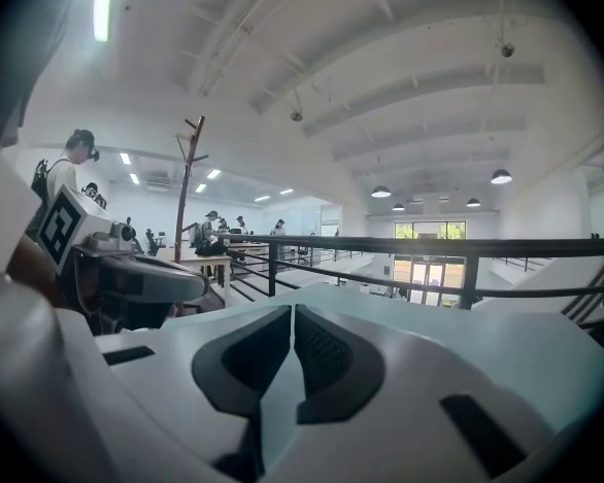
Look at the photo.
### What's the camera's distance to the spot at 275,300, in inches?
About 26 in

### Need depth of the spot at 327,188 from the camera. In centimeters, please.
About 506 cm

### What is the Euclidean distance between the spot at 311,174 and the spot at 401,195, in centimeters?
About 421 cm

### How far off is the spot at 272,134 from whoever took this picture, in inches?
About 126 in

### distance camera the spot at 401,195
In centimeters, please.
About 587 cm

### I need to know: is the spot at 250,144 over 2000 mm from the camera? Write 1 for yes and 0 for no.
1

